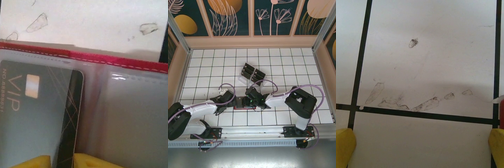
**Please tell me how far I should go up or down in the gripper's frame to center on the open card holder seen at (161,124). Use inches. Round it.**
1in up.

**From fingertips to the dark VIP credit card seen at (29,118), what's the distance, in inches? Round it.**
1in.

